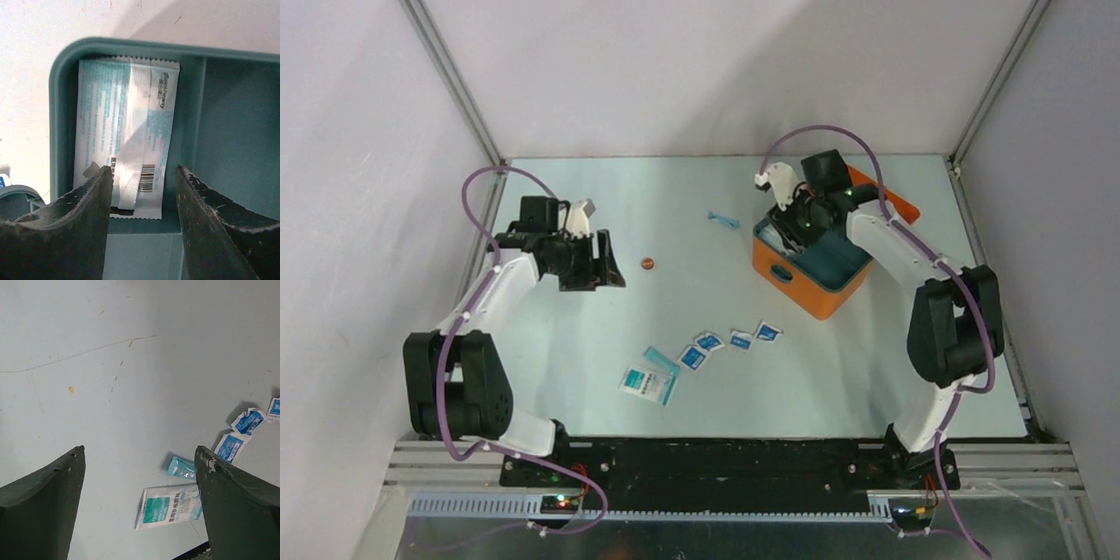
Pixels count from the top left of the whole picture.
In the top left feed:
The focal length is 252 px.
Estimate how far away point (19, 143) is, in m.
0.252
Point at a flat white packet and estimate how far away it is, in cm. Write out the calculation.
Location: (125, 117)
Endpoints: (76, 131), (169, 142)
Size in the image = sqrt((169 - 76)**2 + (142 - 131)**2) = 94 px
Real size ~ 5.5 cm
Depth = focal length * real size / size in the image = 252 * 5.5 / 94 = 14.7 cm
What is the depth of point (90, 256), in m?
0.089
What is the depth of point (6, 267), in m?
0.043
